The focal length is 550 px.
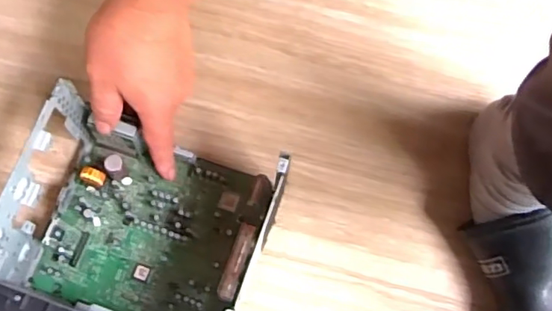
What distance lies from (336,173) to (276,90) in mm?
97

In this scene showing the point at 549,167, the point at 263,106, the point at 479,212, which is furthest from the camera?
the point at 263,106

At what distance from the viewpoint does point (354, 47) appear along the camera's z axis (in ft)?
1.777

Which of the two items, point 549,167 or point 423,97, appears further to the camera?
point 423,97

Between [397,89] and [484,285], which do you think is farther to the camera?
[397,89]

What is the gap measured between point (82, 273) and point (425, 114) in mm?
341

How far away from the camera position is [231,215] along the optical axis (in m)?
0.467

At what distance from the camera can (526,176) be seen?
0.375 metres

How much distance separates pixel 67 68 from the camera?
51.8 cm

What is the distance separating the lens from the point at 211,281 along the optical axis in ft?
1.451

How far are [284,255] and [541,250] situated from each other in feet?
0.664

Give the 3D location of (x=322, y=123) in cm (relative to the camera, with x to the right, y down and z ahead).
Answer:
(4.2, -2.9, 51.7)

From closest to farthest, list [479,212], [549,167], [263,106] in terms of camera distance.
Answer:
[549,167]
[479,212]
[263,106]

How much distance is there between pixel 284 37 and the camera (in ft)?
1.765

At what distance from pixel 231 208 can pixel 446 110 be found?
0.738 ft

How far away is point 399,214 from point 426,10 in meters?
0.200

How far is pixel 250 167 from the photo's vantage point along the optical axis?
49.6cm

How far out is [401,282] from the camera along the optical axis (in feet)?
1.545

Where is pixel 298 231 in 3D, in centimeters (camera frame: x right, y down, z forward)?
(1.9, 6.7, 48.3)

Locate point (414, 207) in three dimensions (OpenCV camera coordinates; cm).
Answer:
(12.1, 4.6, 49.0)

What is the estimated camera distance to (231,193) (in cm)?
47.4

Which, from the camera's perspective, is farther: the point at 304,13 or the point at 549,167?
the point at 304,13

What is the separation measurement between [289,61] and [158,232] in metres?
0.205
